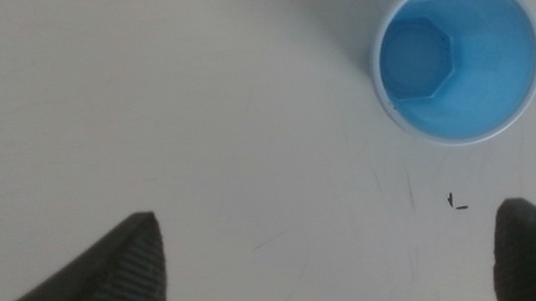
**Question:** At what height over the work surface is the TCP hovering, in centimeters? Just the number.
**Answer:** 17.9

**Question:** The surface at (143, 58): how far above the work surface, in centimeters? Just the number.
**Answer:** 0.0

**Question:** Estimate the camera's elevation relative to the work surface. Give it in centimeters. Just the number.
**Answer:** 29.5

